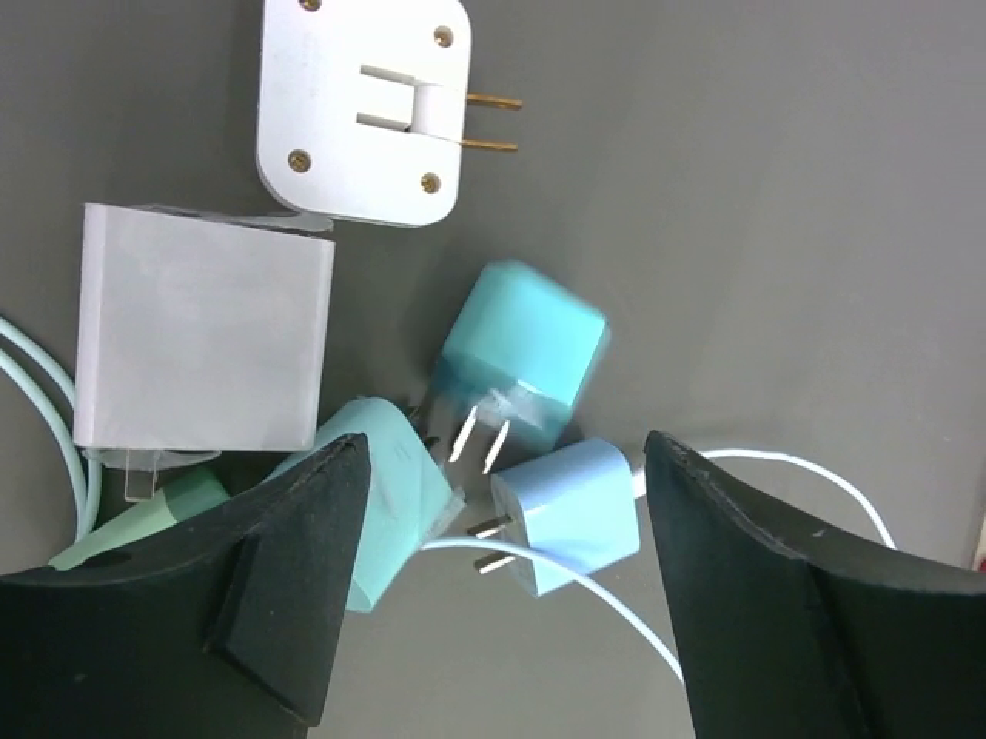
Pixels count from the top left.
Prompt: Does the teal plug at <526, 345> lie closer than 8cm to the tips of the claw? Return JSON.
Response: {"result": true}

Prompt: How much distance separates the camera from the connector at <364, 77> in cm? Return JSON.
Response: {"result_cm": 15.8}

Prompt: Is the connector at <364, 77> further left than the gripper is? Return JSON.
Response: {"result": true}

